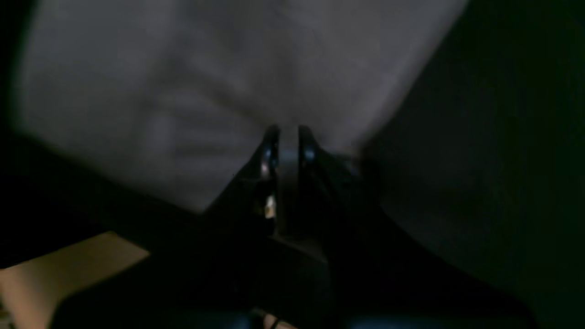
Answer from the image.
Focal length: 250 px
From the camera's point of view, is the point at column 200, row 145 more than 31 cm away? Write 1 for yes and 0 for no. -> 0
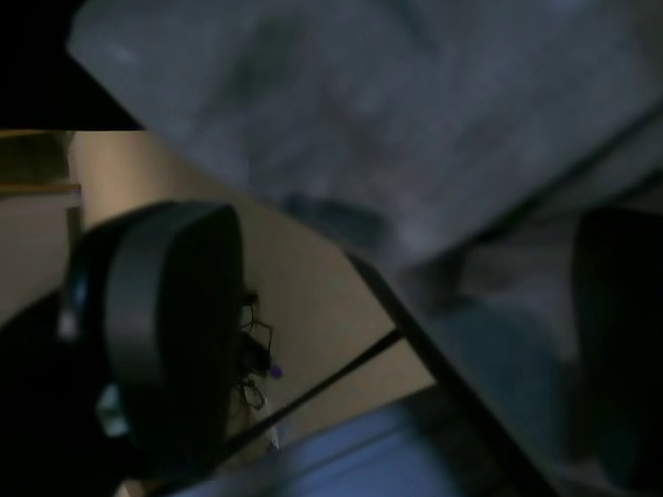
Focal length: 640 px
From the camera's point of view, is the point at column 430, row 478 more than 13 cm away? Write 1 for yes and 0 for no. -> 1
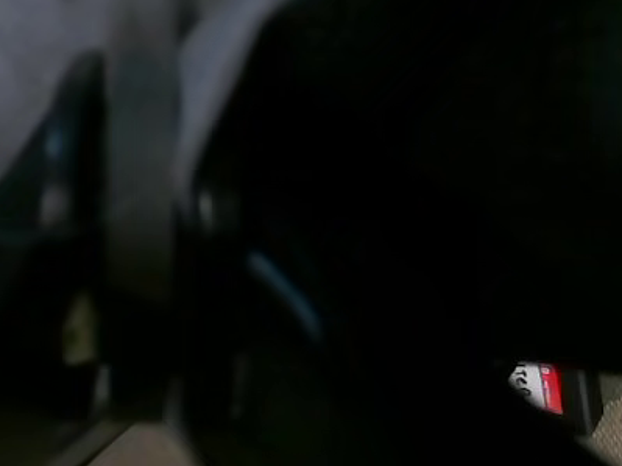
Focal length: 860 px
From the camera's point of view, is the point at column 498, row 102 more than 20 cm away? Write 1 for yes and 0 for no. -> 0
